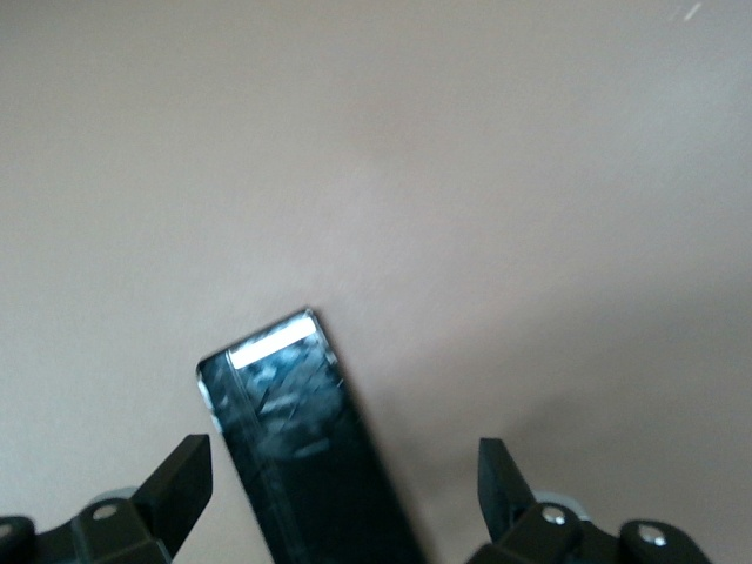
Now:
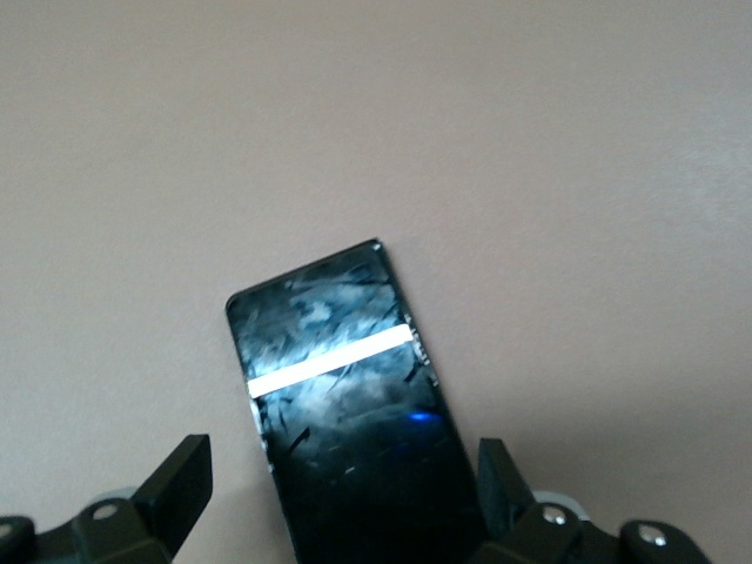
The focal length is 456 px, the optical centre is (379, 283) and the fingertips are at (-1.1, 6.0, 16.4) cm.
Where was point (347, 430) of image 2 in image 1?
[296, 460]
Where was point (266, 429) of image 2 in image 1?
[236, 462]
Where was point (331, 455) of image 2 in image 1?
[287, 479]
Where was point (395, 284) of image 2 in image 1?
[325, 340]
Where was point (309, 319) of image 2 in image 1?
[260, 377]
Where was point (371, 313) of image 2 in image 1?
[307, 368]
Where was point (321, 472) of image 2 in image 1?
[282, 493]
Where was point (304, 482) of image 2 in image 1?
[270, 499]
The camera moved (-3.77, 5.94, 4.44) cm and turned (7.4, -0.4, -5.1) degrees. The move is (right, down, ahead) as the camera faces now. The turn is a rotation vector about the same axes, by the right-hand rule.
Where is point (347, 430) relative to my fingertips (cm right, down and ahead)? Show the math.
In image 1: (296, 460)
Lens distortion: small
Without the rotation = (296, 460) rotated by (-7.4, 0.4, 5.1) degrees = (275, 523)
Disparity in y = 523 − 430 = 93 px
Pixels from centre = 523 − 283 = 240 px
Depth = (focal length × move down − pixels from centre × move ahead) ÷ disparity = (456 × 5.94 − 240 × 4.44) ÷ 93 = (2708.64 − 1065.6) ÷ 93 = 1643.04 ÷ 93 = 17.7 cm
Right of the camera = (x − centre x) × depth ÷ focal length = (347 − 379) × 17.7 ÷ 456 = -1.2 cm
Down from the camera = (y − centre y) × depth ÷ focal length = (430 − 283) × 17.7 ÷ 456 = 5.7 cm
Offset = (right, down, depth) − fingertips = (-1.2, 5.7, 17.7) − (-1.1, 6.0, 16.4) = (-0.1, -0.3, 1.3) cm
Would closing now pinch that exact spot? maybe
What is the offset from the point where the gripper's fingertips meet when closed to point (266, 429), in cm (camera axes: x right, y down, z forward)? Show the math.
In image 1: (236, 462)
Lens distortion: small
Without the rotation = (236, 462) rotated by (-7.4, 0.4, 5.1) degrees = (212, 519)
Disparity in y = 519 − 429 = 90 px
Pixels from centre = 519 − 283 = 236 px
Depth = (focal length × move down − pixels from centre × move ahead) ÷ disparity = (456 × 5.94 − 236 × 4.44) ÷ 90 = (2708.64 − 1047.84) ÷ 90 = 1660.8 ÷ 90 = 18.5 cm
Right of the camera = (x − centre x) × depth ÷ focal length = (266 − 379) × 18.5 ÷ 456 = -4.6 cm
Down from the camera = (y − centre y) × depth ÷ focal length = (429 − 283) × 18.5 ÷ 456 = 5.9 cm
Offset = (right, down, depth) − fingertips = (-4.6, 5.9, 18.5) − (-1.1, 6.0, 16.4) = (-3.5, -0.1, 2.1) cm
Would closing now pinch that exact spot? no
